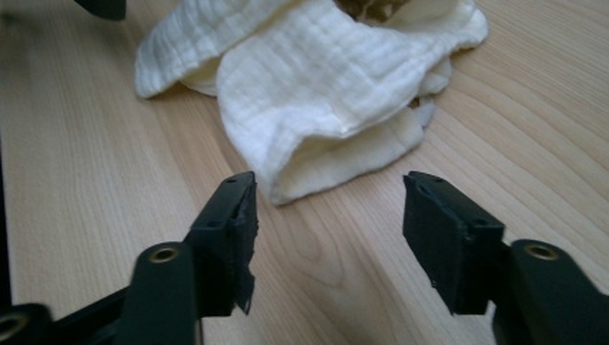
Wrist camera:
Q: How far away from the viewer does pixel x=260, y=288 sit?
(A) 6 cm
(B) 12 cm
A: (B) 12 cm
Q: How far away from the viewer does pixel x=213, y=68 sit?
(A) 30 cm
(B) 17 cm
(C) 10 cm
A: (B) 17 cm
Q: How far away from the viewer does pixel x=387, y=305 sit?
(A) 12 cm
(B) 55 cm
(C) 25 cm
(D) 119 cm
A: (A) 12 cm
